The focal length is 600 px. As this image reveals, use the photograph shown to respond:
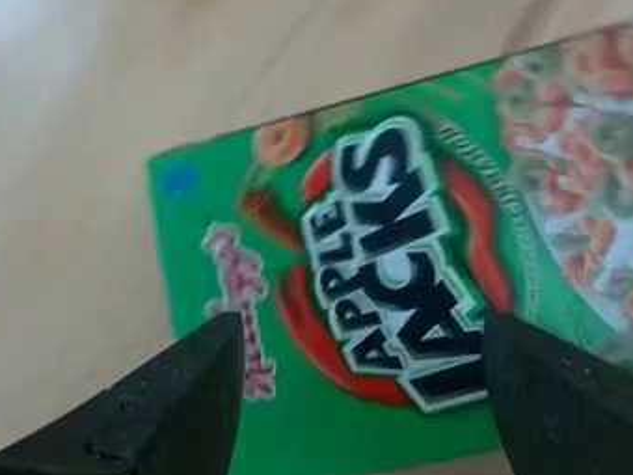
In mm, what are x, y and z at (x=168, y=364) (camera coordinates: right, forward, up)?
(-20, 82, -17)

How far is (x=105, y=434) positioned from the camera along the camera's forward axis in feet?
0.207

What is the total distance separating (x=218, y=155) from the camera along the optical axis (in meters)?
0.123

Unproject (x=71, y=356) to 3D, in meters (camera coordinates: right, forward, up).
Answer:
(-0.070, 0.170, -0.034)

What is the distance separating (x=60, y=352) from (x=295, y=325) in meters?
0.091

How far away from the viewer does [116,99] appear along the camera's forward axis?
0.179 meters

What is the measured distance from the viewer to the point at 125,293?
0.559 feet

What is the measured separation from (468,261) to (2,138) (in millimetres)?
149

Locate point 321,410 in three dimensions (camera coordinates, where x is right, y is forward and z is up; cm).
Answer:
(0.1, 11.2, -3.2)

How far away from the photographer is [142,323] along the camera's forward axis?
0.168m

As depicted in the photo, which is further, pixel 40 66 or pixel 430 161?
pixel 40 66

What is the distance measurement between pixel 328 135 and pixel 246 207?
0.071ft

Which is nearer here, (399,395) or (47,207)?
(399,395)

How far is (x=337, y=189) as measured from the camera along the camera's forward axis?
0.117 meters

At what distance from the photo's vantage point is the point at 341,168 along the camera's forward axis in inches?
4.62

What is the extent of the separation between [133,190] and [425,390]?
10.6 cm

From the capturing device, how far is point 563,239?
0.108 meters

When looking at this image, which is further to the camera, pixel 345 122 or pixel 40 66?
pixel 40 66

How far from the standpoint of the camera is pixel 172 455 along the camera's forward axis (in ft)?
0.224

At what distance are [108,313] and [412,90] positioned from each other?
0.107 metres
